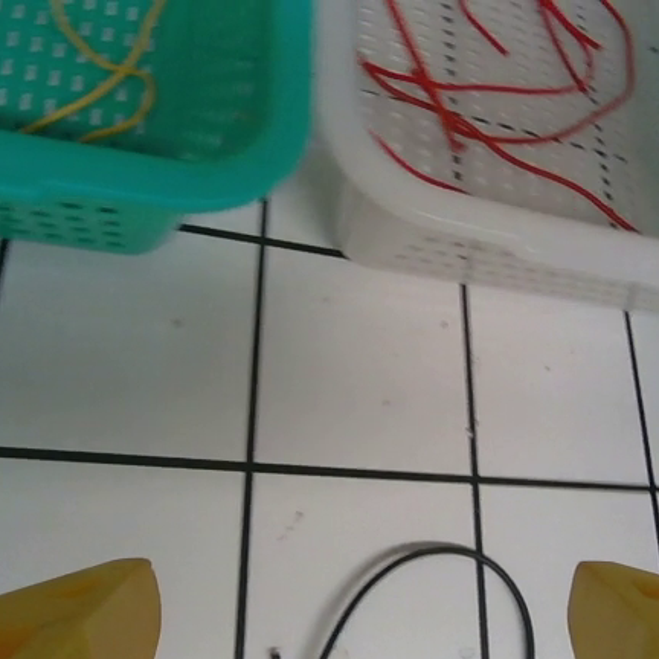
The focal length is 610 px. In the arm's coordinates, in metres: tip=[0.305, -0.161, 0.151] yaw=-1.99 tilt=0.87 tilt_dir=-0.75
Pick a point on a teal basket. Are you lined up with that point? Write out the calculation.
Teal basket: pixel (69, 189)
Spot straight below the gripper: (221, 588)
Gap right in the image ≈ -0.057 m
Gap up in the image ≈ 0.087 m
Image right, in the arm's axes = (cos(yaw), sin(yaw)) = (cos(-1.99), sin(-1.99)) = (-0.407, -0.913)
Image up, in the arm's axes = (-sin(yaw), cos(yaw)) = (0.913, -0.407)
Move = gap right * image right + gap up * image up = -0.057 * (-0.407, -0.913) + 0.087 * (0.913, -0.407) = (0.103, 0.017) m
New position = tip + move = (0.305, -0.161) + (0.103, 0.017) = (0.408, -0.144) m
Length of the move = sqrt(0.103^2 + 0.017^2) = 0.104 m
Lined up (within 0.02 m)? 0.104 >= 0.02, so no
